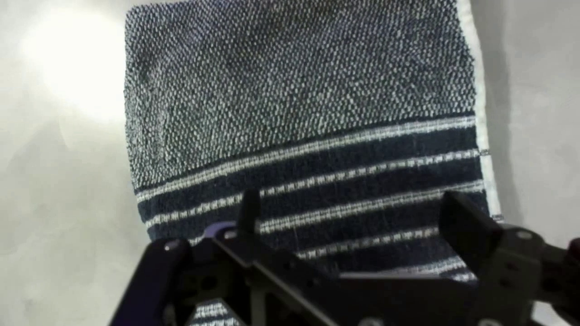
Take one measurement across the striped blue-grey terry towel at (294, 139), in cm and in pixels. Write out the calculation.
Physical span ≈ 22.7 cm
Endpoints: (127, 139), (487, 139)
Span in the image = 487 - 127 = 360 px
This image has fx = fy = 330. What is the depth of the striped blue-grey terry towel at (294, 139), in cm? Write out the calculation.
Distance from the camera = focal length × physical span / span in the image = 330 × 22.7 / 360 = 20.8 cm
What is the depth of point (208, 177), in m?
0.204
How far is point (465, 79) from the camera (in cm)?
19.1
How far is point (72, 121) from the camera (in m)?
0.292
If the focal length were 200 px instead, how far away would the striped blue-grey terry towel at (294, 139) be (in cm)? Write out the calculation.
Distance from the camera = focal length × physical span / span in the image = 200 × 22.7 / 360 = 12.6 cm
